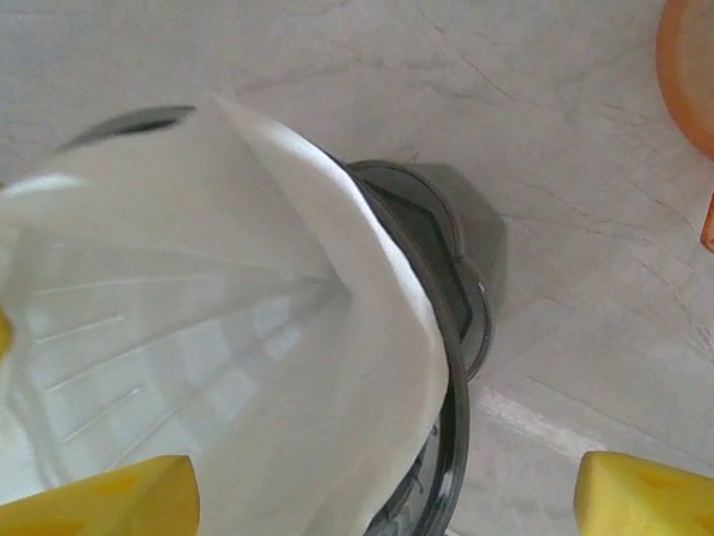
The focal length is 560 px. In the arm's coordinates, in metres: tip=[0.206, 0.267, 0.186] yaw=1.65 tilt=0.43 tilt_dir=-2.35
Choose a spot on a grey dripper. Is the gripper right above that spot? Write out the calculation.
Grey dripper: at (459, 258)
Spot straight below the gripper: (489, 298)
Offset right in the picture ≈ 0.000 m
Offset up in the picture ≈ 0.029 m
Picture right, in the arm's axes = (cos(yaw), sin(yaw)) = (cos(1.65), sin(1.65)) = (-0.079, 0.997)
Picture up, in the arm's axes = (-sin(yaw), cos(yaw)) = (-0.997, -0.079)
Move = offset right × picture right + offset up × picture up = 0.000 × (-0.079, 0.997) + 0.029 × (-0.997, -0.079) = (-0.029, -0.002) m
New position = tip + move = (0.206, 0.267) + (-0.029, -0.002) = (0.177, 0.265) m
Distance to move = √((-0.029)² + (-0.002)²) = 0.029 m
Lined up (within 0.02 m)? 0.029 ≥ 0.02, so no
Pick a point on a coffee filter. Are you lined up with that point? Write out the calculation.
Coffee filter: at (210, 342)
Spot straight below the gripper: (489, 298)
Offset right in the picture ≈ -0.061 m
Offset up in the picture ≈ 0.009 m, after correcting for the viewing angle (in raw pixels, the point is below the landing spot)
Picture right, in the arm's axes = (cos(yaw), sin(yaw)) = (cos(1.65), sin(1.65)) = (-0.079, 0.997)
Picture up, in the arm's axes = (-sin(yaw), cos(yaw)) = (-0.997, -0.079)
Move = offset right × picture right + offset up × picture up = -0.061 × (-0.079, 0.997) + 0.009 × (-0.997, -0.079) = (-0.004, -0.062) m
New position = tip + move = (0.206, 0.267) + (-0.004, -0.062) = (0.202, 0.205) m
Distance to move = √((-0.004)² + (-0.062)²) = 0.062 m
Lined up (within 0.02 m)? 0.062 ≥ 0.02, so no
